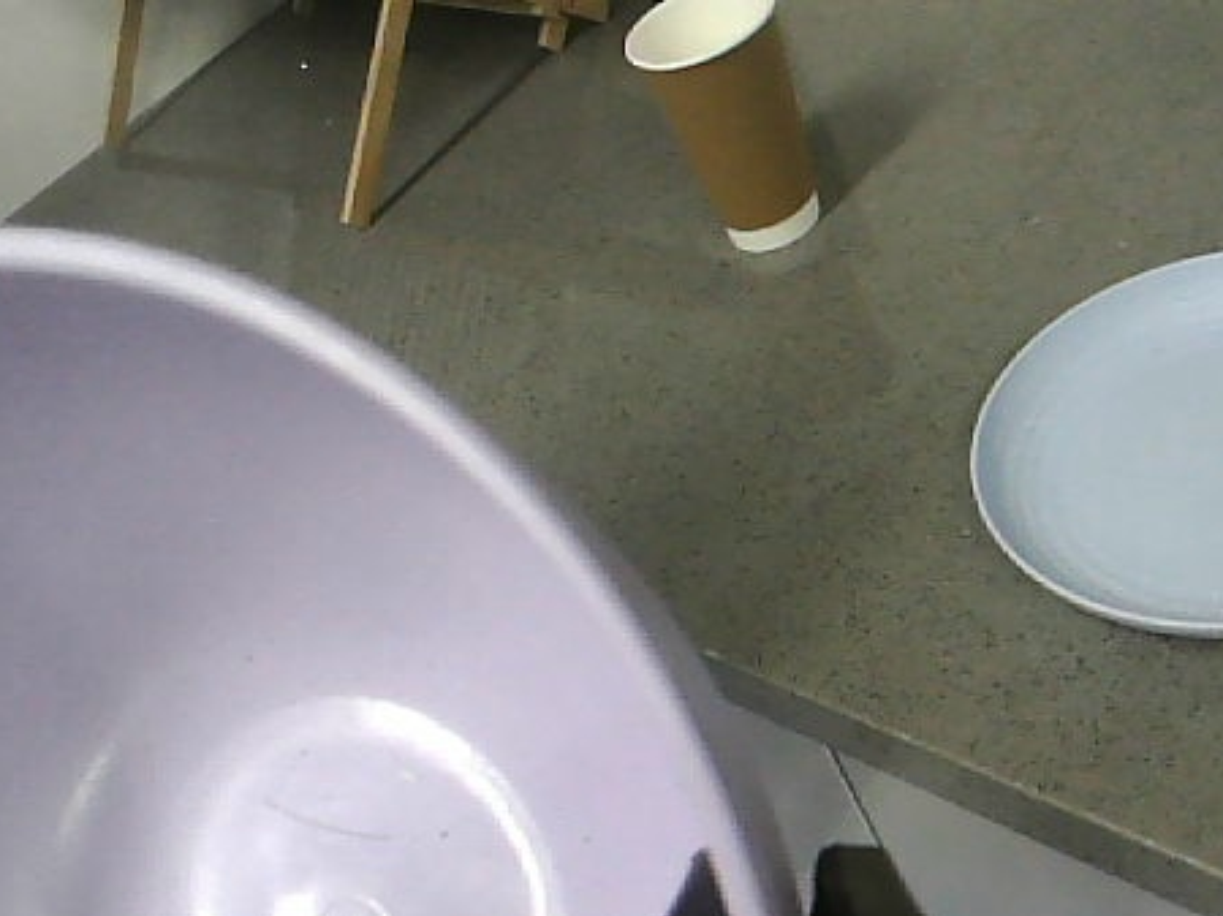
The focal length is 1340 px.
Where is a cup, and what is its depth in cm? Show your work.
Location: (716, 61)
Edge pixels: (677, 136), (798, 105)
Apparent size = √((798 - 677)² + (136 - 105)²) = 125 px
Actual size ≈ 6.9 cm
Depth = focal length × actual size / apparent size = 1340 × 6.9 / 125 = 74.0 cm
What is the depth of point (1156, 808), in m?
0.488
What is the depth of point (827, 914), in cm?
10.2
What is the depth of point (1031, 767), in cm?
51.5
